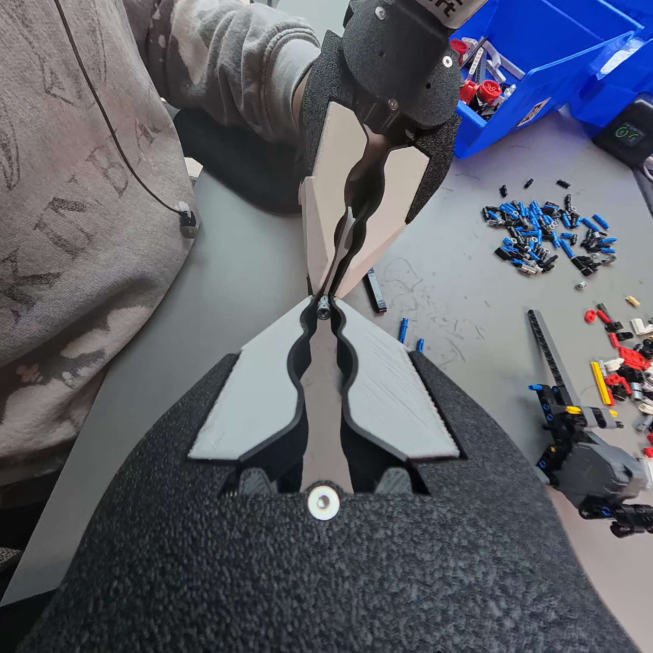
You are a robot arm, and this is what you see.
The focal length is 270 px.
Depth-wise, of the surface at [39, 571] and the surface at [584, 250], the nearer is the surface at [39, 571].
The surface at [329, 171] sits 14 cm from the camera.
From the surface at [226, 426] to the surface at [584, 250] it is 44 cm.
The distance from the surface at [49, 232] to the surface at [176, 348] is 10 cm.
The additional distance from the camera to the surface at [105, 303], beyond the surface at [226, 426], is 12 cm.
The distance from the camera to the surface at [176, 348] exceeds that to the surface at [49, 232] by 6 cm.
The vector from the surface at [39, 571] to the surface at [329, 171] has a length of 28 cm.
